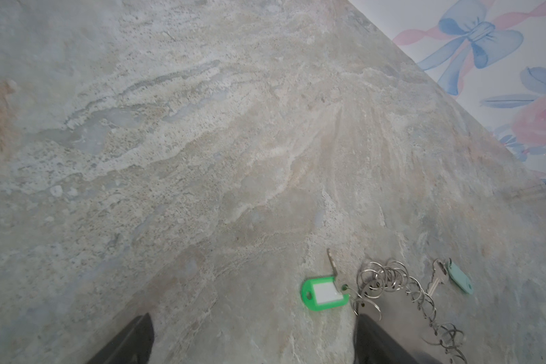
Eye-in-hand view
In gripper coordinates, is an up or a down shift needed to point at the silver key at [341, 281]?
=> down
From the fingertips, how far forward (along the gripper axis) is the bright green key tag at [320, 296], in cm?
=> 6.6cm
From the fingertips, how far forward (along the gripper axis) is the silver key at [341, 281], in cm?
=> 8.1cm
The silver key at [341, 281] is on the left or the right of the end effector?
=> right
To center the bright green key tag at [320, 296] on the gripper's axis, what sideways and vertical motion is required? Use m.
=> right 0.053m, down 0.063m
